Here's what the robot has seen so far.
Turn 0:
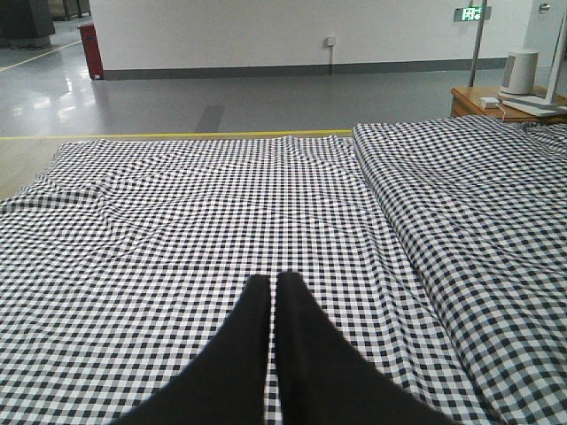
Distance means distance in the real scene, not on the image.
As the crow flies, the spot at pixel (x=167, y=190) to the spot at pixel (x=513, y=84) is 60.3 inches.
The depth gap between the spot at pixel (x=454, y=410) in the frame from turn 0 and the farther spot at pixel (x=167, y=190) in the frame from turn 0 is 23.8 inches.
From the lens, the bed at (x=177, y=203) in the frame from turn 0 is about 43.8 inches away.
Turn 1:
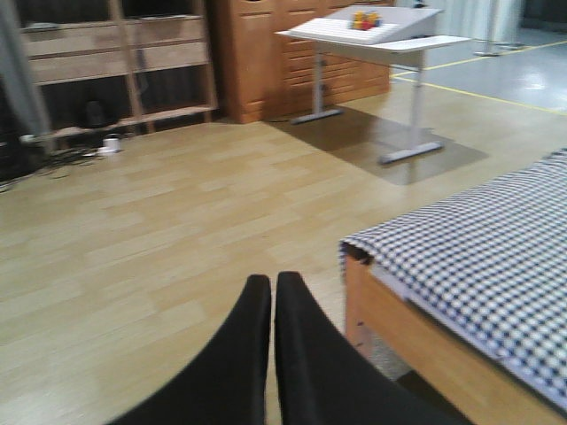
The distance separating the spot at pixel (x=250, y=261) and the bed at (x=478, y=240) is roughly 39.4 inches.
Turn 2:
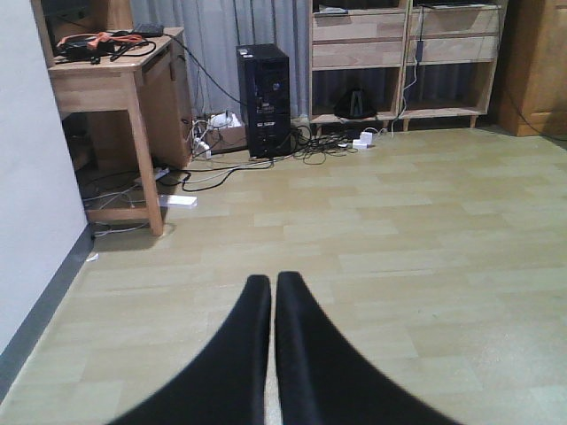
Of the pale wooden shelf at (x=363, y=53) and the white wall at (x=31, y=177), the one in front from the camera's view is the white wall.
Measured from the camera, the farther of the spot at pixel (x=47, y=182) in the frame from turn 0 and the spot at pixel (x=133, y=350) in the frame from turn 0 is the spot at pixel (x=47, y=182) in the frame from turn 0.
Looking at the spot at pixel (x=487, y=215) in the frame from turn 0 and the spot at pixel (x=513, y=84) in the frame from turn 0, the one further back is the spot at pixel (x=513, y=84) in the frame from turn 0.
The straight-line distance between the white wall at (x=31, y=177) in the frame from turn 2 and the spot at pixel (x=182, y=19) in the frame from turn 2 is 76.5 inches.
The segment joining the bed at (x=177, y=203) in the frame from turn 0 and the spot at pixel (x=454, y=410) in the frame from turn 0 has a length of 30.2 inches.
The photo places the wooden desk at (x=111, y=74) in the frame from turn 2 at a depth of 63.4 inches.
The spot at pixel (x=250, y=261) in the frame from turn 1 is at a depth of 69.5 inches.
